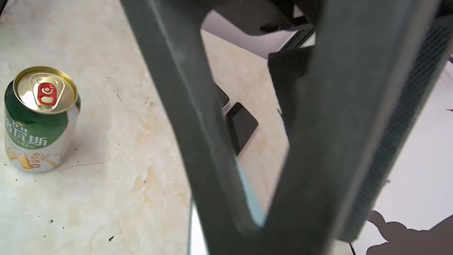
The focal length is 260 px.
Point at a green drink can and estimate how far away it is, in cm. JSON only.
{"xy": [41, 95], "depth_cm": 24.6}
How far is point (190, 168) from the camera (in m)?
0.058
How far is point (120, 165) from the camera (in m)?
0.376
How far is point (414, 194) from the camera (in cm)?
53.4
